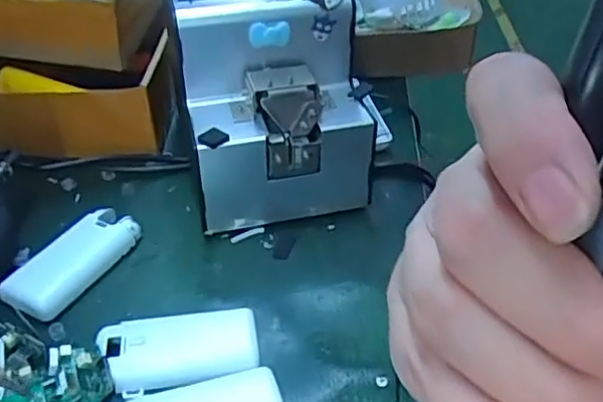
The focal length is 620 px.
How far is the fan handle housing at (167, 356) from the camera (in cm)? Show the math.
Edge pixels: (101, 354), (256, 330)
Real size ≈ 9.1 cm
Size in pixels = √((256 - 101)² + (354 - 330)²) = 157 px
Distance from the camera = focal length × real size / size in pixels = 620 × 9.1 / 157 = 35.9 cm
